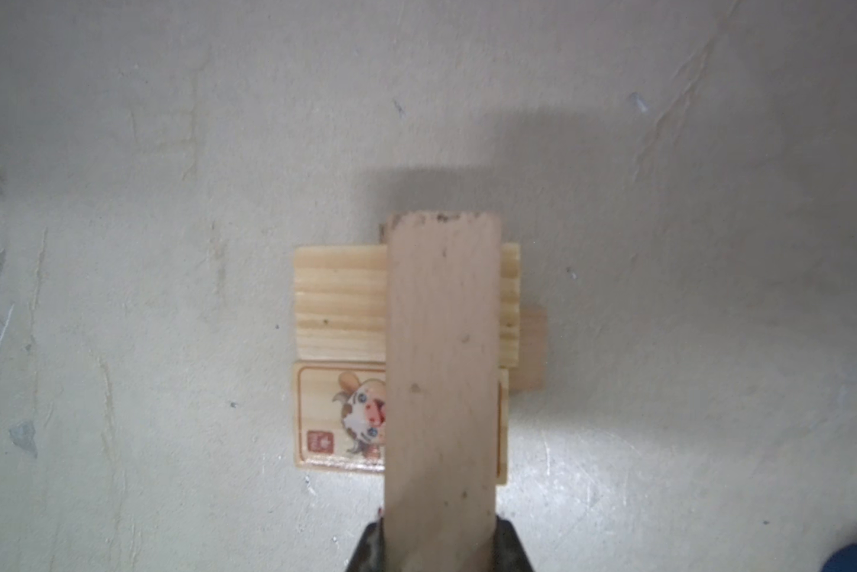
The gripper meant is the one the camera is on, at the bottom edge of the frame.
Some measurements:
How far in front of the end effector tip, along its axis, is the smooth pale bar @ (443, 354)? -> 1.1 cm
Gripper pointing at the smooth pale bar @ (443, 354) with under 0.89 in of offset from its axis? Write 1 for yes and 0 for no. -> 0
